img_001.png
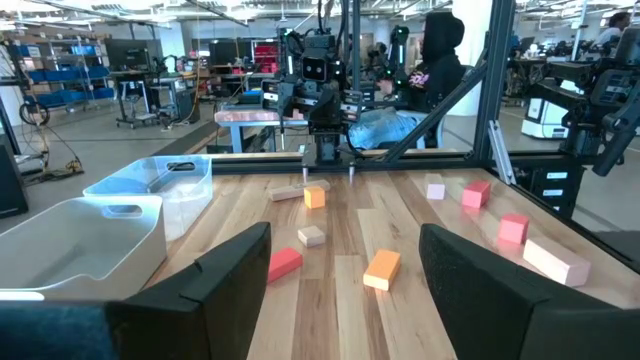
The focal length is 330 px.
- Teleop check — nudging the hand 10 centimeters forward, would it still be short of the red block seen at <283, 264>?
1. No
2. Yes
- 2.
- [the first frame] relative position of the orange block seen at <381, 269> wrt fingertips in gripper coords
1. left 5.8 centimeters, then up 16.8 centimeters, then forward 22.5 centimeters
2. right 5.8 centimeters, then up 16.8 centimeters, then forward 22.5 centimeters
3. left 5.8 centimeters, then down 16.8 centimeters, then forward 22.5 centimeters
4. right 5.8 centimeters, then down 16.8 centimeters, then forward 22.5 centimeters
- 4.
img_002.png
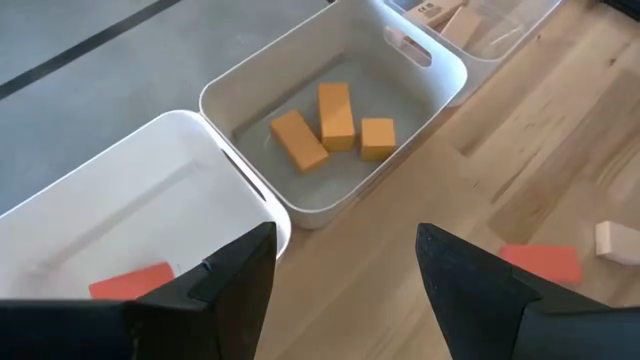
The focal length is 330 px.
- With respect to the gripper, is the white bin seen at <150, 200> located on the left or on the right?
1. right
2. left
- 2.
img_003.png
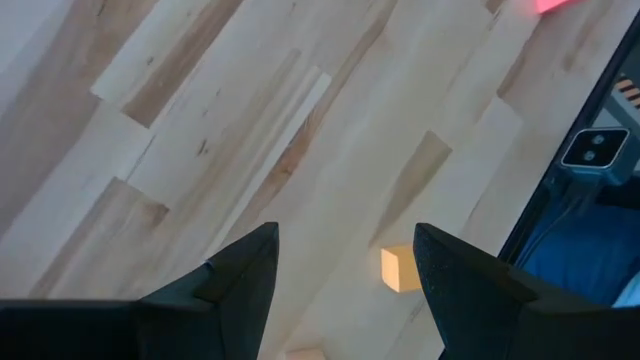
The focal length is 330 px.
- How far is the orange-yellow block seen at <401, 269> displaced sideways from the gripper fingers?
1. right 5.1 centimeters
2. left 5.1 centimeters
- 1.
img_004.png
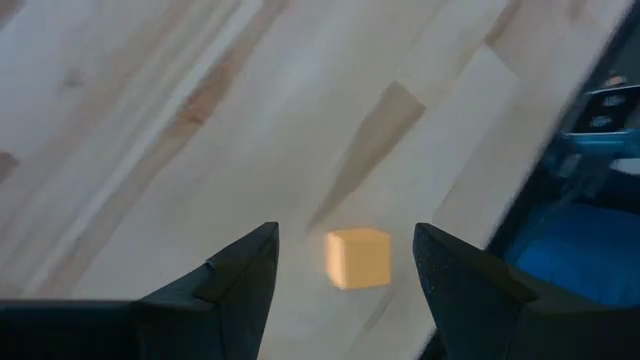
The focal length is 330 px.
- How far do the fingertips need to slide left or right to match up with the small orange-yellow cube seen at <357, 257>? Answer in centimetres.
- right 0.9 centimeters
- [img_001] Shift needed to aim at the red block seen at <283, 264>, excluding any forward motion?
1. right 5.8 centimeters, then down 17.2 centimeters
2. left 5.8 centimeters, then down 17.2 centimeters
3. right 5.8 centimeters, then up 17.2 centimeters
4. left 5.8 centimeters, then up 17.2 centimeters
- 2.
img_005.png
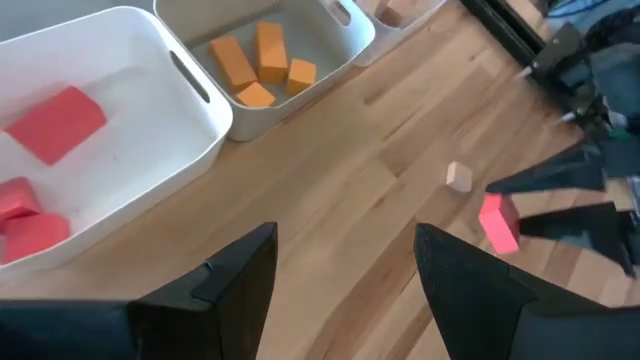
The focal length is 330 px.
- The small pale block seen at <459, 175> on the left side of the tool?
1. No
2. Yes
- 1.
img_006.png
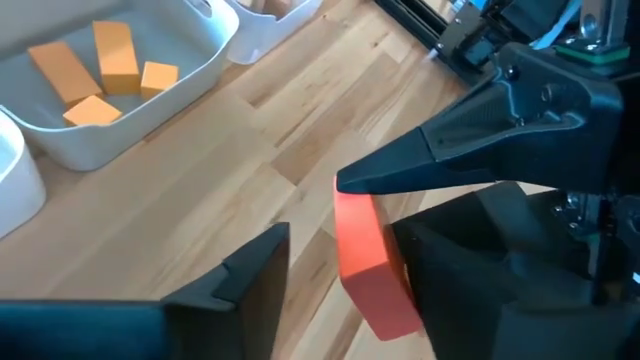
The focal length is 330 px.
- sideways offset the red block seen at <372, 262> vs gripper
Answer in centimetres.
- right 0.4 centimeters
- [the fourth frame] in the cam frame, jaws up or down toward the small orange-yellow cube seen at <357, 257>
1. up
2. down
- 2.
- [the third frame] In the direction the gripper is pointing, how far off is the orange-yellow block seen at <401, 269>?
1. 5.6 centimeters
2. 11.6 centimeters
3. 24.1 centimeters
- 2.
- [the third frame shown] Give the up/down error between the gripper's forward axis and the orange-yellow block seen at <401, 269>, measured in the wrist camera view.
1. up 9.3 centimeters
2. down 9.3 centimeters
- 2.
